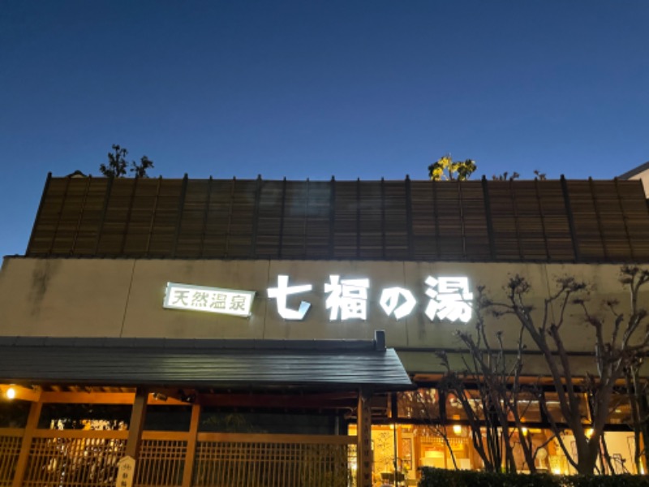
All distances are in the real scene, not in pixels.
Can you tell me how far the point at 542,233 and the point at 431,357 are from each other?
479 centimetres

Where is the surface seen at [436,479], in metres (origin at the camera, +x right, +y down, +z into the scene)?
(1.64, 3.43, 7.18)

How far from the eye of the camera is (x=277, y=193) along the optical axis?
14344 mm

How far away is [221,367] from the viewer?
9.22 m

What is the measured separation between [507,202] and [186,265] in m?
9.06

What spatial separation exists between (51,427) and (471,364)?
10.5 meters

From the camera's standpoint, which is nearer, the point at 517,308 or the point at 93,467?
the point at 517,308

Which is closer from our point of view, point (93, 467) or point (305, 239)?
point (93, 467)

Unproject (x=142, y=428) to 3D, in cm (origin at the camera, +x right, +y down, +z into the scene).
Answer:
(-338, 344, 914)

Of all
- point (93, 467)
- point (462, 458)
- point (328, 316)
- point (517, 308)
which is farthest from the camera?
point (462, 458)

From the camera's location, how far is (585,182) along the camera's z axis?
14.1 metres

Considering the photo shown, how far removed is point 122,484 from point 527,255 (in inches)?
425

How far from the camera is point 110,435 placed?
31.5 ft

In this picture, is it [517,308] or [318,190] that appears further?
[318,190]

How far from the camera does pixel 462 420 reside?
12.3 m

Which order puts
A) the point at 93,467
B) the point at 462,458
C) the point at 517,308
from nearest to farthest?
the point at 517,308 < the point at 93,467 < the point at 462,458

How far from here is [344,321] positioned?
12.4m

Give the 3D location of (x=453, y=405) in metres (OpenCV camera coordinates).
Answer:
(3.32, 4.19, 12.75)

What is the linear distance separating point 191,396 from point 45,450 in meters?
2.90

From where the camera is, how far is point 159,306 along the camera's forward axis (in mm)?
12781

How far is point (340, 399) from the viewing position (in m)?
10.8

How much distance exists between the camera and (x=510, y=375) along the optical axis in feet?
36.1

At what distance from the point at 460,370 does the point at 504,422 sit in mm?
3397
